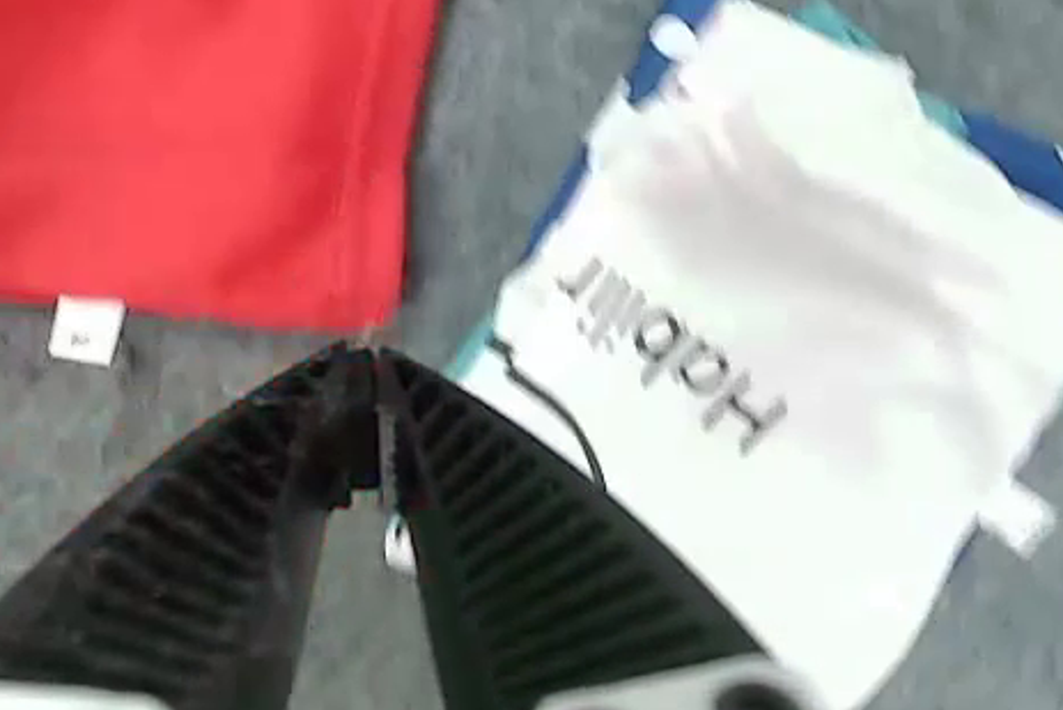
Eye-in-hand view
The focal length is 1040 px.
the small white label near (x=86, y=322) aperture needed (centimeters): 1.5
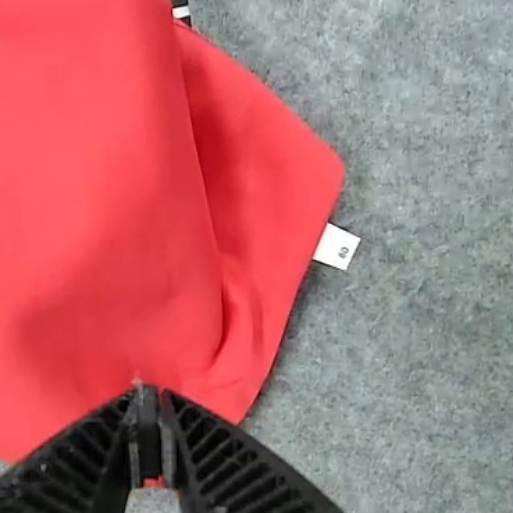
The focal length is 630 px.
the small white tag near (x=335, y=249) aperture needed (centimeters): 1.4
